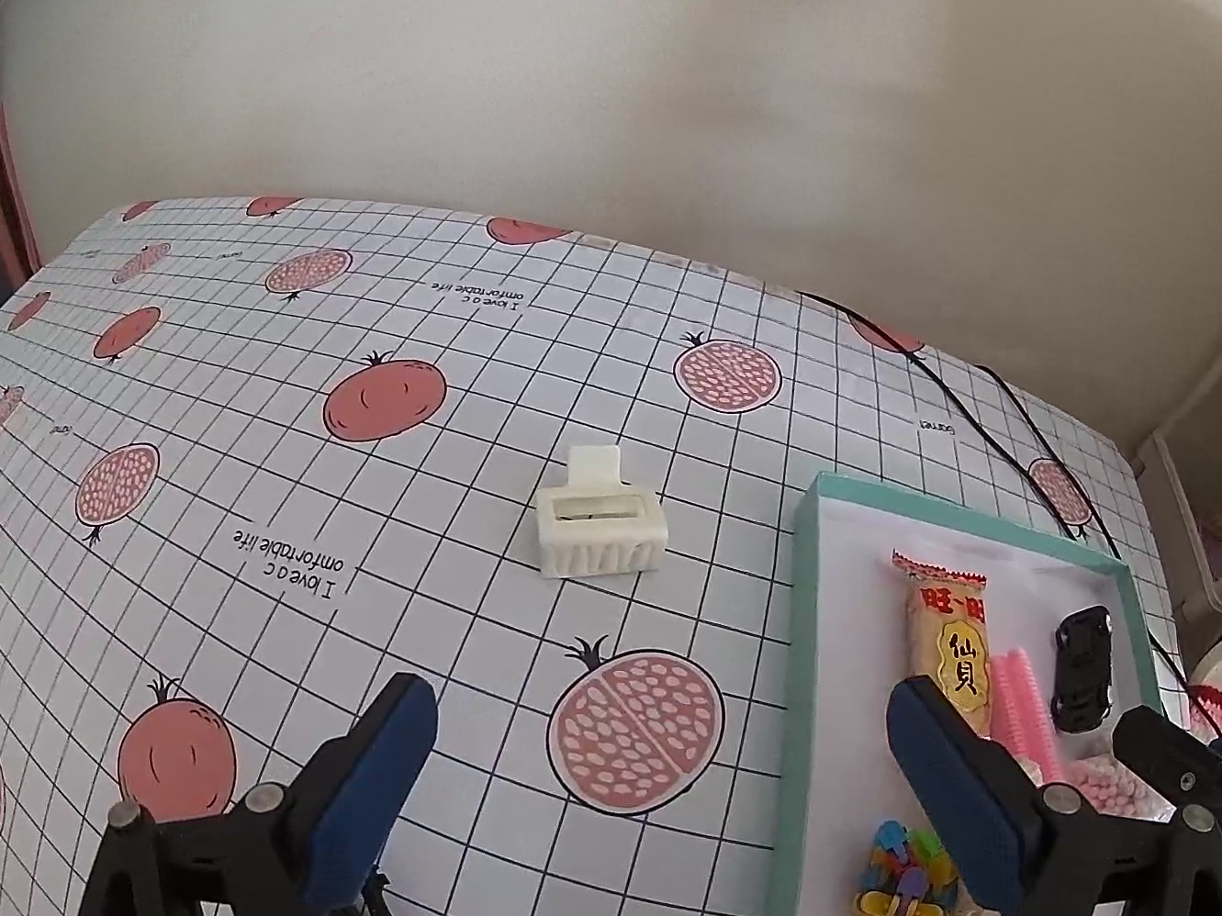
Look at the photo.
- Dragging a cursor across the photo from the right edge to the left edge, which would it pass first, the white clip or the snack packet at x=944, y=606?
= the snack packet
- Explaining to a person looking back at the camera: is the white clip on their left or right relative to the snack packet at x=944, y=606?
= right
